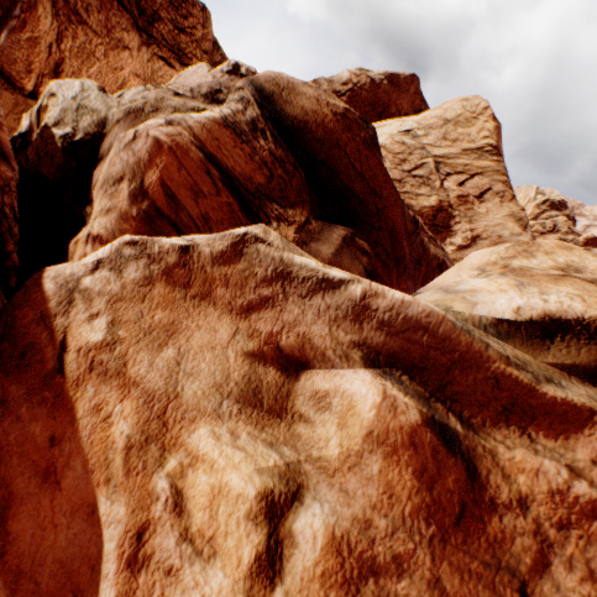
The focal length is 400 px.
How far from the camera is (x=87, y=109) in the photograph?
497 inches

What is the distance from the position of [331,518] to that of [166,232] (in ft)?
21.0

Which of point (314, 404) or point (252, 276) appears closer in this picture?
point (314, 404)

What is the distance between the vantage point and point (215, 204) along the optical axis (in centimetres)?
918

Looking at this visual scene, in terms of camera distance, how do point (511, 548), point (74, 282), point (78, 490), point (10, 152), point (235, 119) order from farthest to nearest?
point (235, 119), point (10, 152), point (74, 282), point (78, 490), point (511, 548)

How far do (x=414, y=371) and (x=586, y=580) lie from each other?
2.32m

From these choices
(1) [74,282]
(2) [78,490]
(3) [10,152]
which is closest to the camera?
(2) [78,490]

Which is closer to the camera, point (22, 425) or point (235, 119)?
point (22, 425)

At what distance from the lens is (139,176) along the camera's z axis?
817 cm

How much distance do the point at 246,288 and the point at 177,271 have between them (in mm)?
1049

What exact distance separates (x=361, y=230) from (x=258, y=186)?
121 inches

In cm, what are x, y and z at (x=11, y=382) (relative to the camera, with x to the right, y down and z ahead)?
(-364, 106, 460)

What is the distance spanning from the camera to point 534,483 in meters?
3.86

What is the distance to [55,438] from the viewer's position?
4.42 m

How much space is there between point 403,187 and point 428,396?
117 ft

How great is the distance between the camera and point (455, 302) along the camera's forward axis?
5.32 metres

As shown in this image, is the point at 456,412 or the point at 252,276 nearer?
the point at 456,412

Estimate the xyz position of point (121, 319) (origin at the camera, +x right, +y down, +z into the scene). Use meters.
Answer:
(-2.36, 0.28, 5.06)

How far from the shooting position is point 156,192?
8.05m

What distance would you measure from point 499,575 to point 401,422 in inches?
62.6

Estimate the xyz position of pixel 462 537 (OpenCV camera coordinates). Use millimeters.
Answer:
(1535, 2249, 3690)

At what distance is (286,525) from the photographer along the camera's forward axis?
12.5 ft

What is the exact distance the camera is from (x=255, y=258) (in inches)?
213
